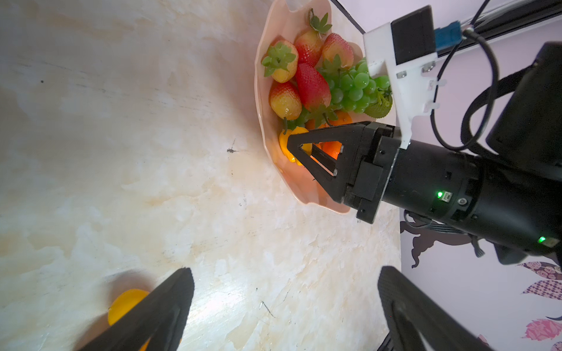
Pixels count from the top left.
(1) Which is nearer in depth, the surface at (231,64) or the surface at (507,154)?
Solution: the surface at (507,154)
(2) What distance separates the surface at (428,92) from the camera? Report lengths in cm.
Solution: about 15.4 cm
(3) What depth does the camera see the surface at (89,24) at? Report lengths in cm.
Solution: about 14.3 cm
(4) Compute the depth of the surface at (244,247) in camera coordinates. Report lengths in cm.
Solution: about 23.3 cm
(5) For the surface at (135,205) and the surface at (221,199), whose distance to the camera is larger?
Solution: the surface at (221,199)
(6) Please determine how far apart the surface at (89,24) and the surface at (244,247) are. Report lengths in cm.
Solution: about 22.6 cm
